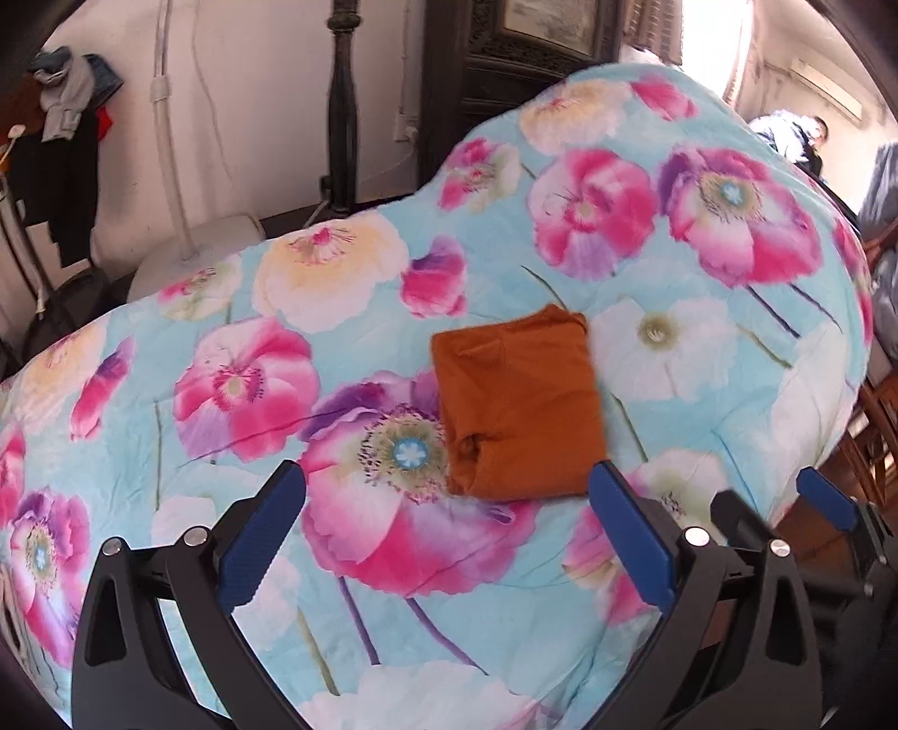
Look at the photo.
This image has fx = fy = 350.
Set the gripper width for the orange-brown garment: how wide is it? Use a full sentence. Side to side, the width of the orange-brown garment is about 15.6cm.
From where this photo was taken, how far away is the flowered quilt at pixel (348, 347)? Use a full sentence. The distance from the camera to the flowered quilt is 40.0cm.
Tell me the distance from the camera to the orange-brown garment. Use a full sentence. The z-distance from the camera to the orange-brown garment is 32.1cm.
